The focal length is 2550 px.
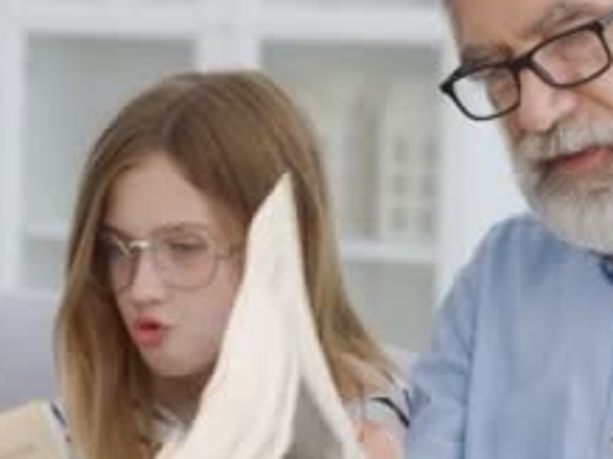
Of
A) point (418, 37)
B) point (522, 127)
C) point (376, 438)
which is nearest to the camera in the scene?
point (522, 127)

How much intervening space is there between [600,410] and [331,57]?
252 cm

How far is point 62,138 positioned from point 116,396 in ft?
7.48

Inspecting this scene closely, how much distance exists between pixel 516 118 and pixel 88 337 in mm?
680

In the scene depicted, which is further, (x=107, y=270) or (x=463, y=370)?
(x=107, y=270)

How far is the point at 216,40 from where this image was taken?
410 centimetres

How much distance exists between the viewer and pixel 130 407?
2.07 metres

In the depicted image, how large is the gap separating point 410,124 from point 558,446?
94.8 inches

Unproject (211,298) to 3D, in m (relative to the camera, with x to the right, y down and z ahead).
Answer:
(-0.07, 0.05, 1.99)

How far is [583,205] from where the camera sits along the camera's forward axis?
4.84 ft

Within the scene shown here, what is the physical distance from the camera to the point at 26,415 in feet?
4.88

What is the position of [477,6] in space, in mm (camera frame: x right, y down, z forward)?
(98, -128, 1473)

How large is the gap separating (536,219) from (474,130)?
88.3 inches

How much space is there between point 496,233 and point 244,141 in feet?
1.44

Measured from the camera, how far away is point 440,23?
12.8ft

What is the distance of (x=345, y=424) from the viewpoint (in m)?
1.22

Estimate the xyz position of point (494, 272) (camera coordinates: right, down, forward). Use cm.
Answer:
(12, 3, 166)

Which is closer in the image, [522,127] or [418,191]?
[522,127]

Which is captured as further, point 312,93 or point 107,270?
point 312,93

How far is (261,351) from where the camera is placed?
1.18 m

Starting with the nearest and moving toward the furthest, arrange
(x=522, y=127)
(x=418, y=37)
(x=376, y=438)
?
(x=522, y=127)
(x=376, y=438)
(x=418, y=37)

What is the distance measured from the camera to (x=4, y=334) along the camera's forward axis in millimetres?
2308

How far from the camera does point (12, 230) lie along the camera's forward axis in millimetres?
4237
